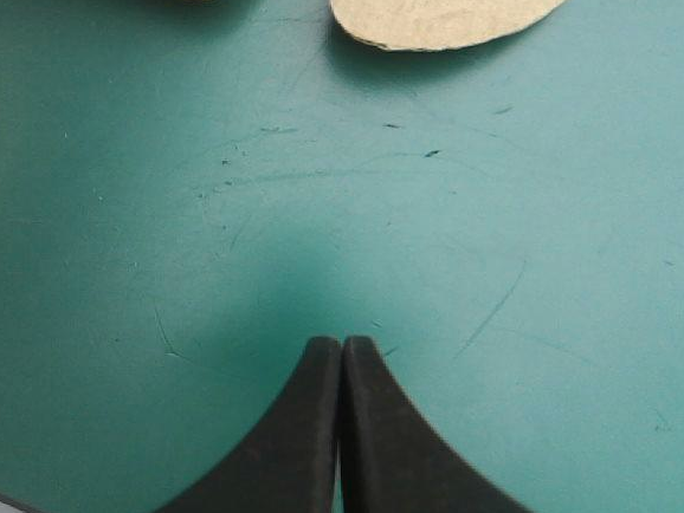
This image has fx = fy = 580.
the spot at (615, 245) depth estimate:
23.8 centimeters.
depth reading for the spot at (385, 104):
22.9 centimeters.
Euclidean distance the spot at (314, 205) to the spot at (542, 19):
11.9 centimeters.
the spot at (542, 19) observed depth:
23.4 centimeters.
spatial distance the spot at (623, 281) to the spot at (328, 39):
15.2 centimeters.
range the spot at (615, 245) to the spot at (597, 12):
9.5 centimeters.
depth to the spot at (314, 205):
22.7 centimeters.
